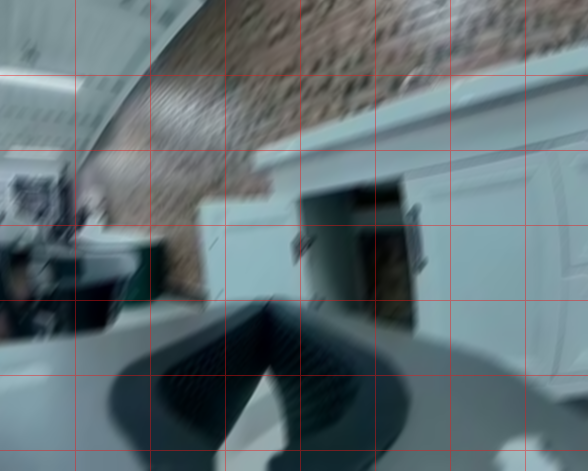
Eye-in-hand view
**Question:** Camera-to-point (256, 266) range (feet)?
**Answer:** 1.7

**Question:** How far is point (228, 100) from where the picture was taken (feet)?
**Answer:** 4.5

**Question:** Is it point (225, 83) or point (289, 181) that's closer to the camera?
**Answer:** point (289, 181)

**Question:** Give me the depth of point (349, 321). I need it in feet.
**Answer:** 0.3

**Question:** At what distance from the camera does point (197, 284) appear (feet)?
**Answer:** 6.0

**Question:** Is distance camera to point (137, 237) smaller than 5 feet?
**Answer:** No.

